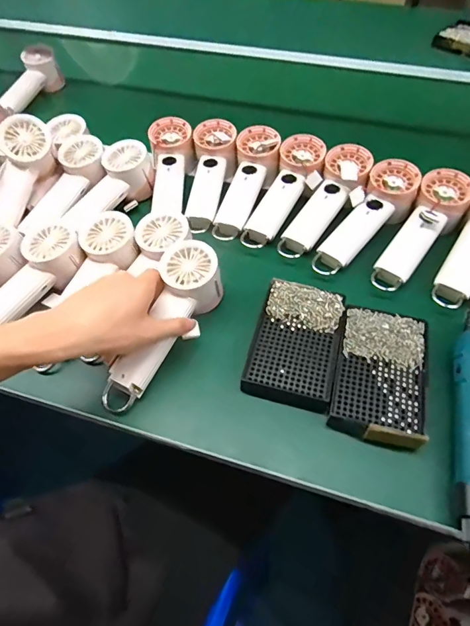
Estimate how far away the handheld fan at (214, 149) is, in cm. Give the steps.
Opposite edges: (217, 118), (205, 232)
Physical size ~ 16.5 cm
Size in the image = sqrt((217 - 205)**2 + (232 - 118)**2) = 115 px
Focal length ~ 400 px
Distance from the camera = focal length * physical size / size in the image = 400 * 16.5 / 115 = 57.4 cm
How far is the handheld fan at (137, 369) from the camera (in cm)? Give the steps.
Opposite edges: (197, 240), (116, 415)
Physical size ~ 20.7 cm
Size in the image = sqrt((197 - 116)**2 + (415 - 240)**2) = 193 px
Distance from the camera = focal length * physical size / size in the image = 400 * 20.7 / 193 = 42.9 cm
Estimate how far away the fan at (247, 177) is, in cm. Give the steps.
Opposite edges: (265, 125), (233, 239)
Physical size ~ 16.6 cm
Size in the image = sqrt((265 - 233)**2 + (239 - 125)**2) = 118 px
Distance from the camera = focal length * physical size / size in the image = 400 * 16.6 / 118 = 56.3 cm
